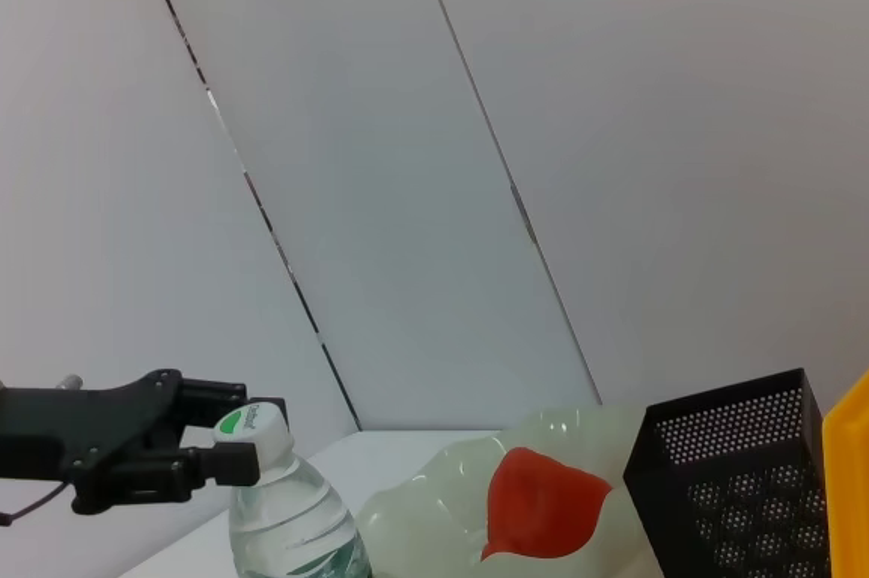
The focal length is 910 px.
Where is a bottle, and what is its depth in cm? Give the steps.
Location: (303, 569)
Edge pixels: (234, 556), (350, 514)
Apparent span = √((350 - 234)² + (556 - 514)²) = 123 px
Physical span ≈ 5.7 cm
Distance = focal length · physical span / apparent span = 910 · 5.7 / 123 = 42.2 cm
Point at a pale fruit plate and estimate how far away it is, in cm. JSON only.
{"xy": [423, 526], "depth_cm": 60.4}
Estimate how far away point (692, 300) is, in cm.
60.0
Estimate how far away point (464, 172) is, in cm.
71.5
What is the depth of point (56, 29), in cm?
88.6
